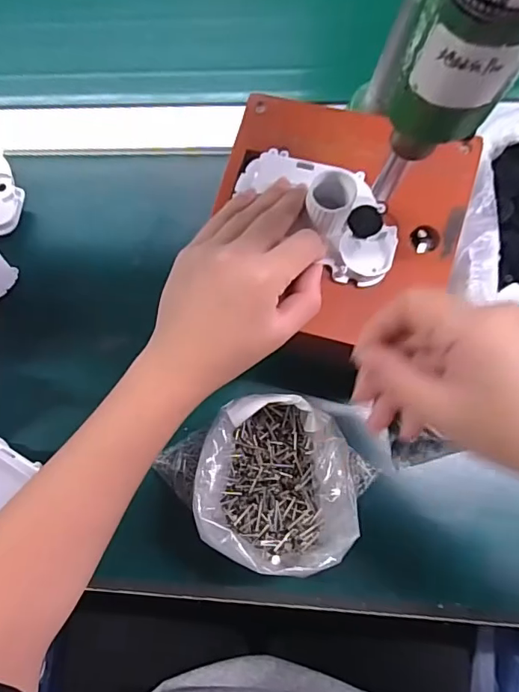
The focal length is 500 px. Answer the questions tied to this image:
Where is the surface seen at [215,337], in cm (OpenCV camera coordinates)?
(-2.7, -0.2, 28.2)

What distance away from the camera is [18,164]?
1.333 ft

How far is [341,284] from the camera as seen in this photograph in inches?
13.23

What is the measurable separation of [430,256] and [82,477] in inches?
9.86

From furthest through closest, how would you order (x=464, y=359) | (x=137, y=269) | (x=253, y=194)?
(x=137, y=269)
(x=253, y=194)
(x=464, y=359)

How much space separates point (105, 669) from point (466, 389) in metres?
0.42

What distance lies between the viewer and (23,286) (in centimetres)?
37.9

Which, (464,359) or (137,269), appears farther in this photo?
(137,269)

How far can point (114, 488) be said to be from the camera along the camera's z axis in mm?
275

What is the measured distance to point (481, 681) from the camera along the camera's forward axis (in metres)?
0.51

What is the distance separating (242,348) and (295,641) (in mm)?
384

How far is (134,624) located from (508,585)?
0.34m

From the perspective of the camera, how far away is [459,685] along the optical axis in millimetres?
497

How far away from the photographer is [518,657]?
1.659 ft

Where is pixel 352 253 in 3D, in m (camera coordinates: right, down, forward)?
(0.051, -0.051, 0.340)

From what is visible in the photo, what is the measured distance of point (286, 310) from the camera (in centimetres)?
30.8

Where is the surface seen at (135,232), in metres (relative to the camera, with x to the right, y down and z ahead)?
(-0.105, -0.088, 0.416)

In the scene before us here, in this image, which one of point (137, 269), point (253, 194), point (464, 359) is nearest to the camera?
point (464, 359)

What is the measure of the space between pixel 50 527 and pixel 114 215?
26.5cm

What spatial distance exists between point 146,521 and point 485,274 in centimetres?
27.3

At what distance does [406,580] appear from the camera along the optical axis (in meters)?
0.35

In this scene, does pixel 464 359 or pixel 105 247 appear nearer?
pixel 464 359

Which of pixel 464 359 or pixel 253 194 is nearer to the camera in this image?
pixel 464 359
